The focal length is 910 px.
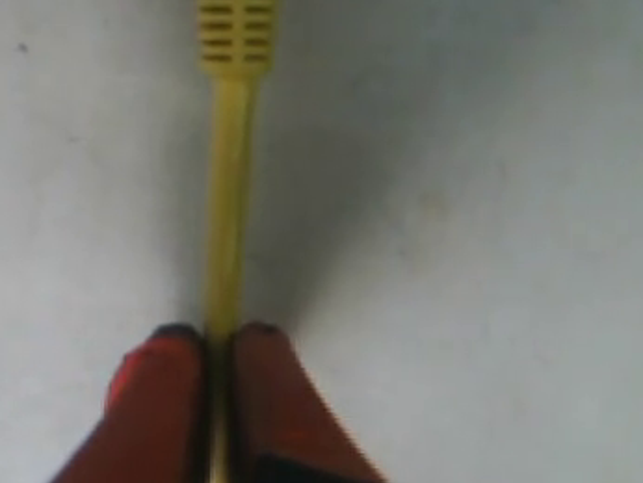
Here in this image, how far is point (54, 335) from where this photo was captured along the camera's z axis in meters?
0.134

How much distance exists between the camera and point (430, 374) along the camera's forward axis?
0.143m

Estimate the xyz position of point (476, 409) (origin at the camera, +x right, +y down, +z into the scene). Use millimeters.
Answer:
(23, 25, 145)

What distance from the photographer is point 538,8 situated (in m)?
0.129

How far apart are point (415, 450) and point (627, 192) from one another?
49mm

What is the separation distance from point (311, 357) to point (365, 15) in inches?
2.00

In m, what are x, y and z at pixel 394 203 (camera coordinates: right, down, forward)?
(0.011, -0.006, 0.135)

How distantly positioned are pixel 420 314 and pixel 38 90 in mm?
65

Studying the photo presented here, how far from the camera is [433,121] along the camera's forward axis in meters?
0.132

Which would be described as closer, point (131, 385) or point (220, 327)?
point (131, 385)

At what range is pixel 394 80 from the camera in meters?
0.130

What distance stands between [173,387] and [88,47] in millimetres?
52

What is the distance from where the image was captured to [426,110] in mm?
131

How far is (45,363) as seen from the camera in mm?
135

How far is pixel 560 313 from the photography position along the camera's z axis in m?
0.143

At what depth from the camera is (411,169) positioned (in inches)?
5.26

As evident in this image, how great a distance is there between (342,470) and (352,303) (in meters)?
0.054

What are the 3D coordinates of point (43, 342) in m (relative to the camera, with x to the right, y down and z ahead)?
(-0.041, 0.015, 0.134)

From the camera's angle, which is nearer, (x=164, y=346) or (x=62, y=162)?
(x=164, y=346)

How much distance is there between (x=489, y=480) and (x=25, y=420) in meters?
0.071
